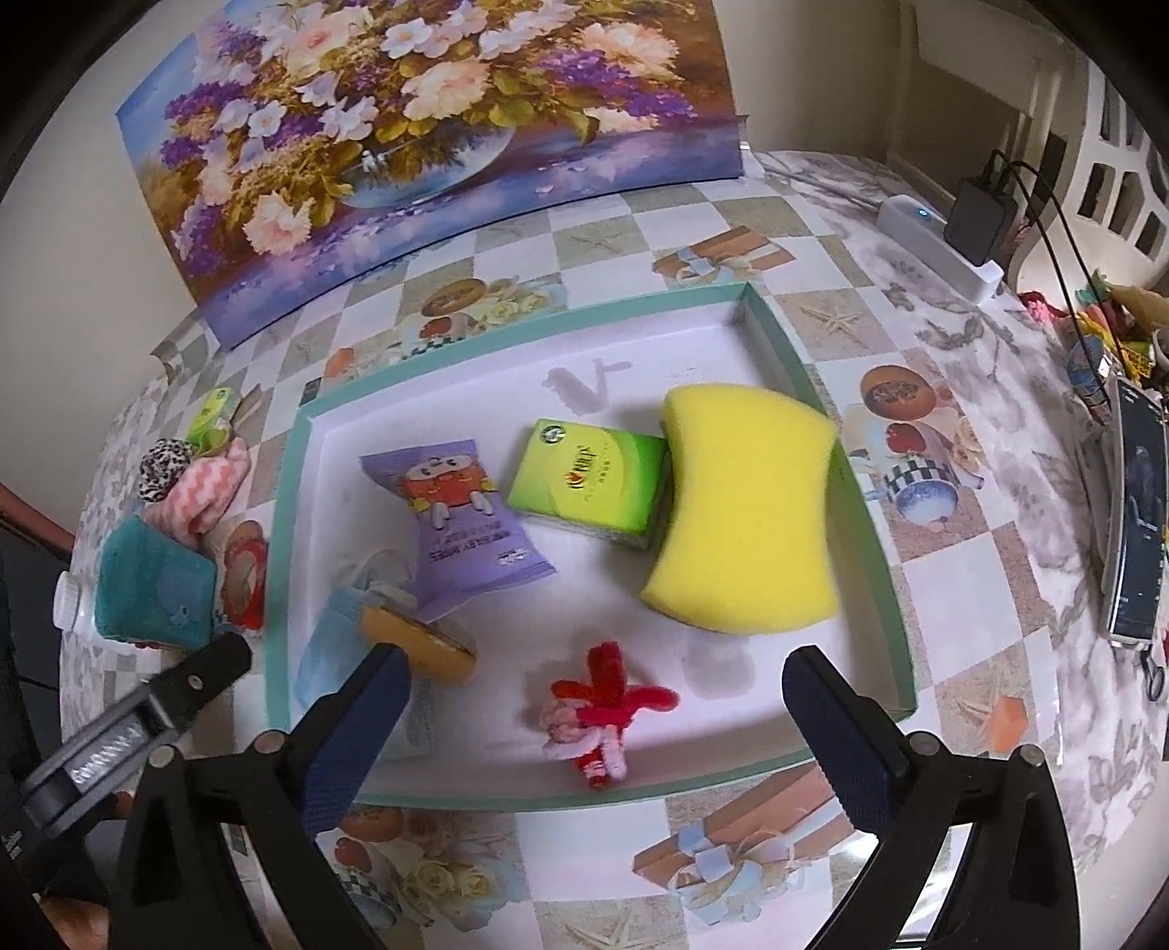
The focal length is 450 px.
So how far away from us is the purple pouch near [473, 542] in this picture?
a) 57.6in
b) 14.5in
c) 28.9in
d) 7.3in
d)
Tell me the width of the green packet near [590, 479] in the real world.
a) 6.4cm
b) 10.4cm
a)
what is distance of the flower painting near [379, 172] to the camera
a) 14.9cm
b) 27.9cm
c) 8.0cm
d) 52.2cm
b)
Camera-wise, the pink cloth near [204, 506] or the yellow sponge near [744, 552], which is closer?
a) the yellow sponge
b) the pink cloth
a)
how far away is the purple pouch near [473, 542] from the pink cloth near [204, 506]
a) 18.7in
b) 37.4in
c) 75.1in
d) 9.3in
d)
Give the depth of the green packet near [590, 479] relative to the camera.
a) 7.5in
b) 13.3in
a)
